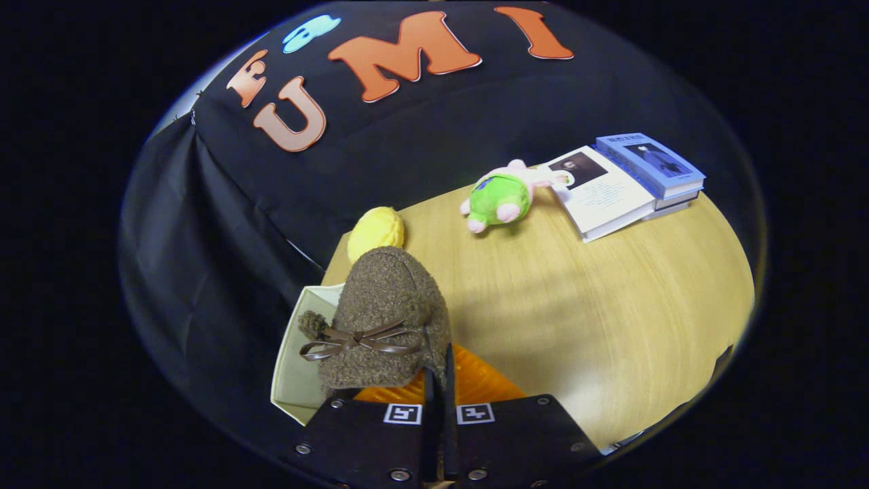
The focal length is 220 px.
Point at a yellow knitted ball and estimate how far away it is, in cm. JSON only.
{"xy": [376, 231], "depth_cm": 50.8}
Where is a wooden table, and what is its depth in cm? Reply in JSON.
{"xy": [611, 306], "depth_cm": 25.2}
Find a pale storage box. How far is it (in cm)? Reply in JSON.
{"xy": [293, 353], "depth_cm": 25.0}
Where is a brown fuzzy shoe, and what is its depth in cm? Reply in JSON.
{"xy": [387, 306], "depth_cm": 13.3}
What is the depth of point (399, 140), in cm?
56.0
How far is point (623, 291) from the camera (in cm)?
25.4
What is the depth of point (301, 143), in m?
0.542
